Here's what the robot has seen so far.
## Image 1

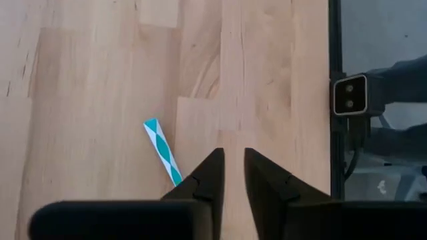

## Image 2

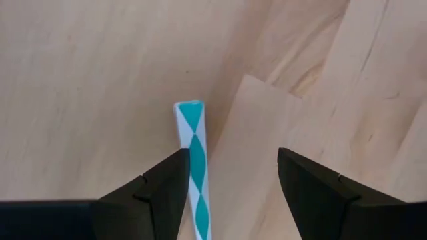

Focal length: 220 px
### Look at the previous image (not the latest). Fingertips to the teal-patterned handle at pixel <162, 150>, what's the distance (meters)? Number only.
0.129

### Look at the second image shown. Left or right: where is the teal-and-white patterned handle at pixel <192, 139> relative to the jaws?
left

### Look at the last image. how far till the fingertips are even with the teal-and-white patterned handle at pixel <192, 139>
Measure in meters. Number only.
0.011

